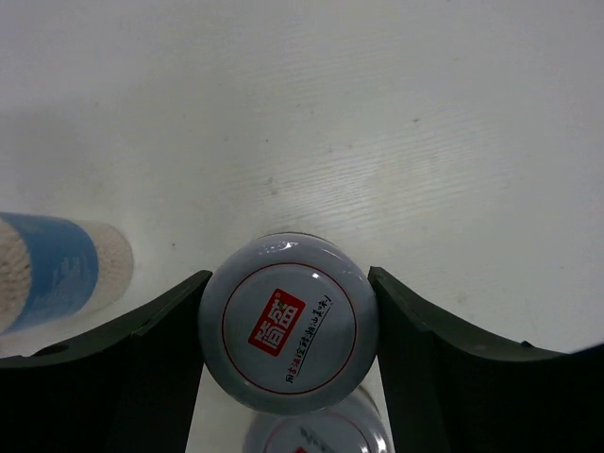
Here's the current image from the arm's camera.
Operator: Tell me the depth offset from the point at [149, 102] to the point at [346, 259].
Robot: -132 mm
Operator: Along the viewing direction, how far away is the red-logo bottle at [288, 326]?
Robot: 116 mm
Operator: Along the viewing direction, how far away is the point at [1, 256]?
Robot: 145 mm
